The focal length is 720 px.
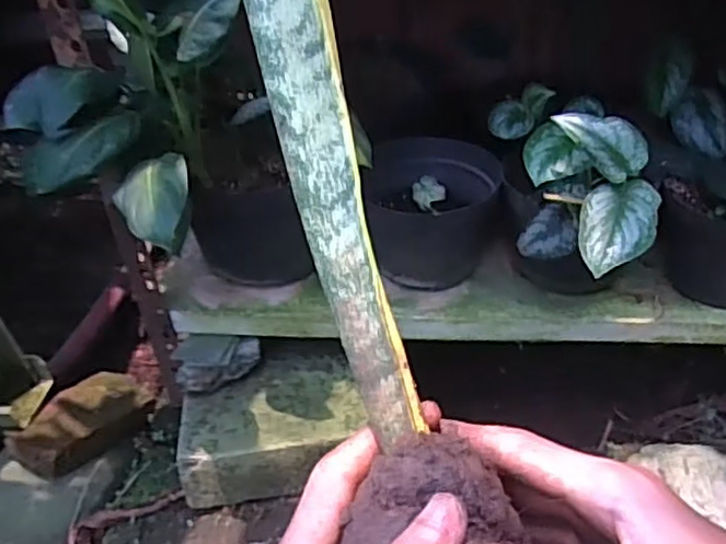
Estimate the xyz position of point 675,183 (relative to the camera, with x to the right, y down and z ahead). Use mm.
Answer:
(350, -100, 781)

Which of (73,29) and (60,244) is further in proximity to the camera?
(60,244)

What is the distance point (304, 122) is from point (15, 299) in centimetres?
114.8

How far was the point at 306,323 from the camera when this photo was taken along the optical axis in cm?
83.4

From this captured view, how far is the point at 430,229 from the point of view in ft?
2.743

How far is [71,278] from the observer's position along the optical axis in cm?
126.9

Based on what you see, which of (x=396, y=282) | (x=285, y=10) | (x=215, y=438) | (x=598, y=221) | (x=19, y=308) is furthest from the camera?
(x=19, y=308)

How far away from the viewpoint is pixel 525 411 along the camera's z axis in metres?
1.132

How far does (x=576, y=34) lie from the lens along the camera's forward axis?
3.474 feet

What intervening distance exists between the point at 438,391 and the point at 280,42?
3.169ft

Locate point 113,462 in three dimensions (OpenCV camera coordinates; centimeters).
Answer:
(-29.6, 22.8, 88.9)

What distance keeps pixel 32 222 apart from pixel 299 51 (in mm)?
1246

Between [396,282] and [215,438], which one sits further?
[396,282]

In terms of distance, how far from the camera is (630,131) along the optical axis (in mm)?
609

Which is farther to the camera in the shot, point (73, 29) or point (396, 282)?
point (396, 282)

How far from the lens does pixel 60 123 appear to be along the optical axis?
604 mm

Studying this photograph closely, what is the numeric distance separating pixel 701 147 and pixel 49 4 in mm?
687

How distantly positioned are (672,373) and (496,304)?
36.4cm

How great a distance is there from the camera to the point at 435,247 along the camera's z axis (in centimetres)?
83.9

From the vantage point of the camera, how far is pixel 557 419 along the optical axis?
111.9 centimetres

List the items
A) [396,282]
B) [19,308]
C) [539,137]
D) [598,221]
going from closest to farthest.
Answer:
[598,221] < [539,137] < [396,282] < [19,308]

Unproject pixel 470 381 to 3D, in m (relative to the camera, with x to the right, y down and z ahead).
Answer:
(0.174, 0.177, 1.152)

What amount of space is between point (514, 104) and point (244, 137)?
0.312 metres
